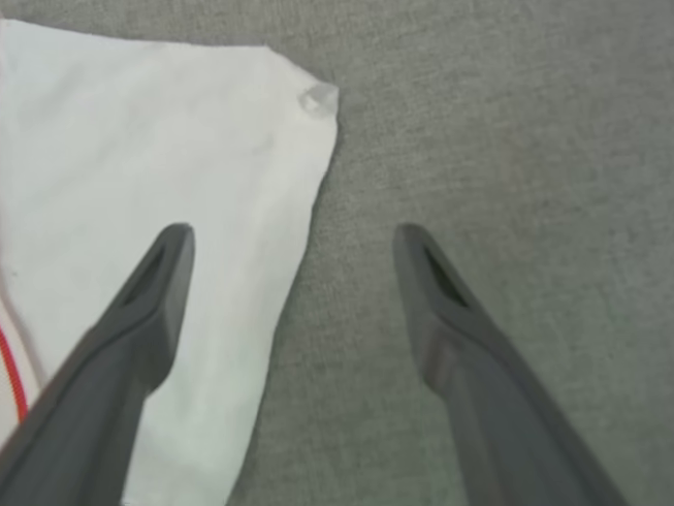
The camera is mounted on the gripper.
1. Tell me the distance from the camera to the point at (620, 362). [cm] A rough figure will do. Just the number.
14
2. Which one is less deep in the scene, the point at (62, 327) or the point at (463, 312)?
point at (463, 312)
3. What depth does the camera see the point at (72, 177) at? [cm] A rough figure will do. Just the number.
15
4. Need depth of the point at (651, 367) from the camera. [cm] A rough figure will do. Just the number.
14
